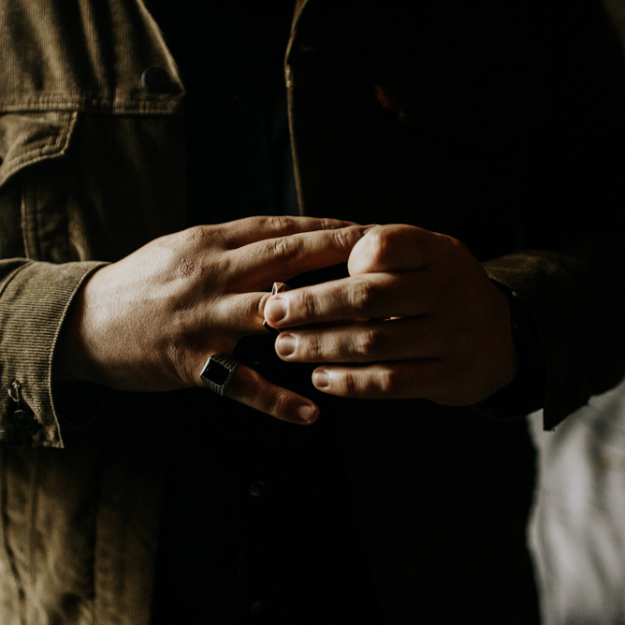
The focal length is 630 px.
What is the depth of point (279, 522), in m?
0.41
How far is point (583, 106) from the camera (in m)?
0.47
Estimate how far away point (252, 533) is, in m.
0.40
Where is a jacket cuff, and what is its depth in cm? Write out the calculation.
Position in the image: (26, 352)
Opposite edges: (9, 443), (43, 264)
Size in pixels = sqrt((43 - 9)^2 + (443 - 264)^2) = 182 px
Physical size ≈ 9.8 cm
Depth = focal length * physical size / size in pixels = 630 * 9.8 / 182 = 33.9 cm
